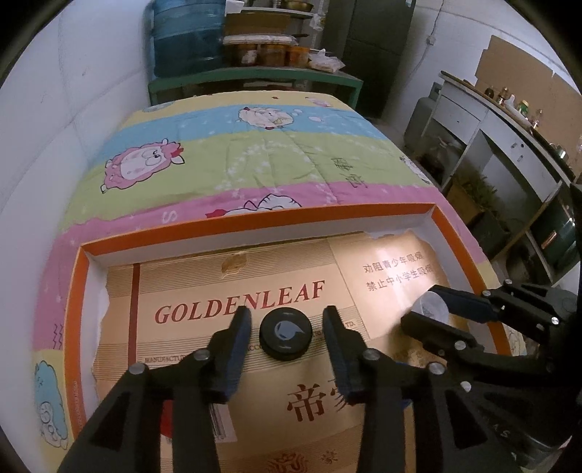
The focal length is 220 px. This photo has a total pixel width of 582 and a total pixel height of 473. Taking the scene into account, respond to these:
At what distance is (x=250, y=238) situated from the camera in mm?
152

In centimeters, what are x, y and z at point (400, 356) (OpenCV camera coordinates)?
(7.4, 6.7, 12.1)

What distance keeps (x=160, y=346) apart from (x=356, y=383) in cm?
10.9

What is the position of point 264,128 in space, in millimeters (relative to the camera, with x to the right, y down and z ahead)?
(-34, -176, 279)

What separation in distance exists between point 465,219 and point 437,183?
292 mm

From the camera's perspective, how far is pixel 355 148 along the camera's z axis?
0.277 meters

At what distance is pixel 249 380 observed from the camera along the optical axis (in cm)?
10.4

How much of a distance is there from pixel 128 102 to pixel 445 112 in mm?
1424

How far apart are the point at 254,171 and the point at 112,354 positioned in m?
0.204

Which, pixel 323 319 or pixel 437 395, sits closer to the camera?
pixel 437 395

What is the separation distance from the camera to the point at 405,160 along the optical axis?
0.292 metres

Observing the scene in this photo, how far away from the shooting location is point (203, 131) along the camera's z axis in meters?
0.265

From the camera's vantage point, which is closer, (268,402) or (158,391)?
(158,391)

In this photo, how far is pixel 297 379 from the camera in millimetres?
107

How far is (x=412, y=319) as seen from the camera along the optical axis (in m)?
0.123

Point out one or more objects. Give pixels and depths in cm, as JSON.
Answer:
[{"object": "black bottle cap", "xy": [286, 334], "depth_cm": 11.2}, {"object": "orange-rimmed tray", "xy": [255, 218], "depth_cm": 14.0}, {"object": "green bench", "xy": [255, 74], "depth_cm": 57.9}, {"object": "pastel sheep quilt", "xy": [255, 160], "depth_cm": 22.7}]

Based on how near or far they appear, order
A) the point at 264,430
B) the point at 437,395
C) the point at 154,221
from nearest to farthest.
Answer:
the point at 437,395
the point at 264,430
the point at 154,221

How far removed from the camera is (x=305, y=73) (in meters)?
0.614
